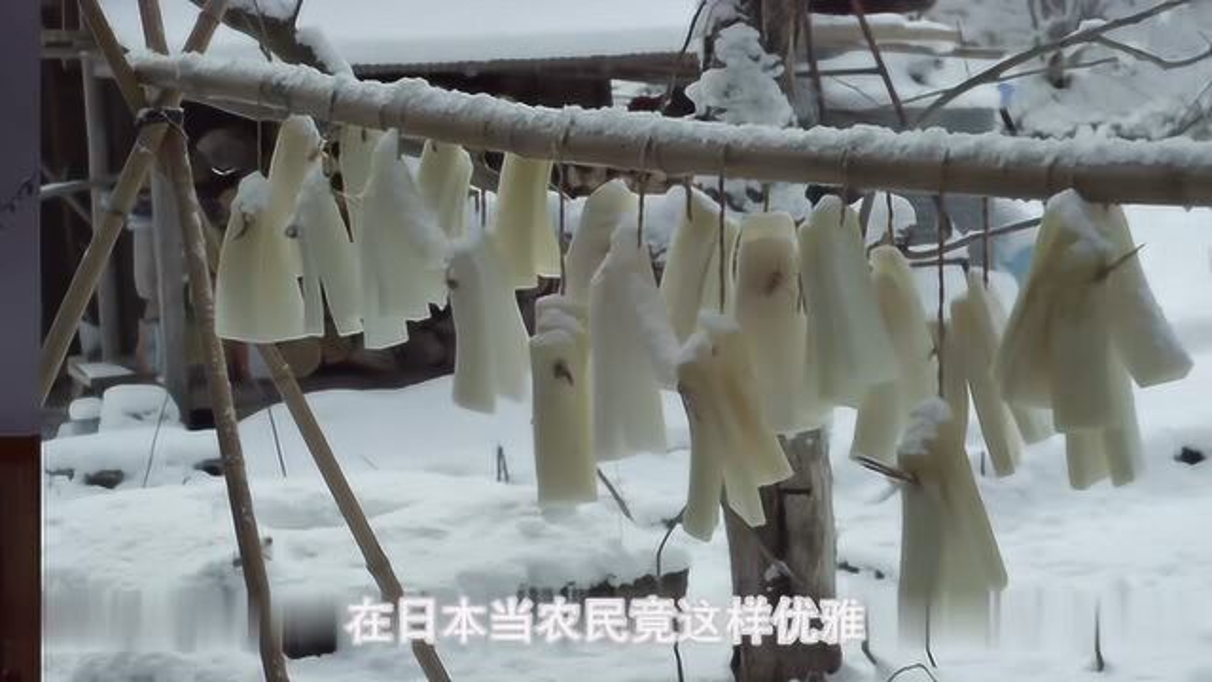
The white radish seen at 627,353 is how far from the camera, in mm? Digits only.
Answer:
1954
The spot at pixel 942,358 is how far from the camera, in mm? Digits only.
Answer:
1892
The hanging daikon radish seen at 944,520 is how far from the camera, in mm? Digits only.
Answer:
1843
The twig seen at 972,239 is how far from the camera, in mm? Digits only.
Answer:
2693
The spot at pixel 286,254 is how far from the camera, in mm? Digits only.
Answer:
2264
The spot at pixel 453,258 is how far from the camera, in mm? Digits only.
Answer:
2030
